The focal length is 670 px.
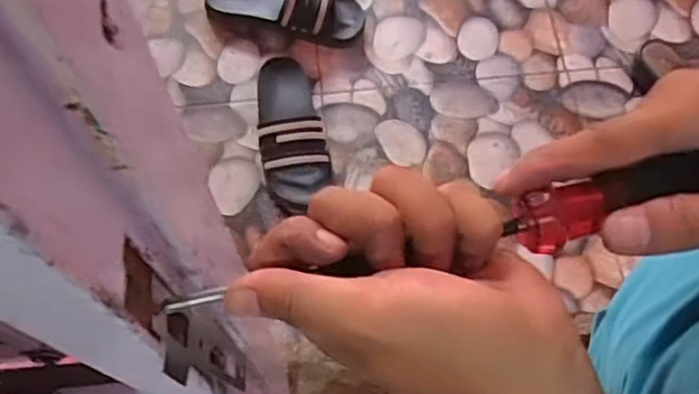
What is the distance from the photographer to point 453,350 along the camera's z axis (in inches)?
8.75

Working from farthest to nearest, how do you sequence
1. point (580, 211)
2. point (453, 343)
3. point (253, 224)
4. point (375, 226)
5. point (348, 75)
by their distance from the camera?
1. point (348, 75)
2. point (253, 224)
3. point (580, 211)
4. point (375, 226)
5. point (453, 343)

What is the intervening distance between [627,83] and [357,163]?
1.493 ft

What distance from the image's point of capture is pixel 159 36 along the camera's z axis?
110.6 centimetres

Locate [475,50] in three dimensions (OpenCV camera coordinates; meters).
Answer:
(0.207, -0.241, 1.108)

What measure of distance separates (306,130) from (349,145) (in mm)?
82

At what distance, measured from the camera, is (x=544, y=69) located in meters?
1.09

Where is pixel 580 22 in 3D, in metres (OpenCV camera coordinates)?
(0.384, -0.290, 1.126)

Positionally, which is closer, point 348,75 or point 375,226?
point 375,226

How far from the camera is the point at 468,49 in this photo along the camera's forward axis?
1.11 m

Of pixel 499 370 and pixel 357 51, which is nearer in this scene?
pixel 499 370

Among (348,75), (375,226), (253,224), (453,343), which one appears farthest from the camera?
(348,75)

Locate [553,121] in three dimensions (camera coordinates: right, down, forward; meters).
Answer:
(0.316, -0.116, 1.043)

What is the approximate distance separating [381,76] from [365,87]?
0.04 m

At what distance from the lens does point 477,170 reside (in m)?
1.02

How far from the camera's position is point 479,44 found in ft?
3.65

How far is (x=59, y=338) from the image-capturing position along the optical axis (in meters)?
0.79

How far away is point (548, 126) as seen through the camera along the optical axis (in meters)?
1.04

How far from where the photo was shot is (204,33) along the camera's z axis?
111.4cm

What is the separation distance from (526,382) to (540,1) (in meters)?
1.03

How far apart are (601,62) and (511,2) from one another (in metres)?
0.18

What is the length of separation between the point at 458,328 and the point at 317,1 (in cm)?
95.0

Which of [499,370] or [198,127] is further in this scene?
[198,127]
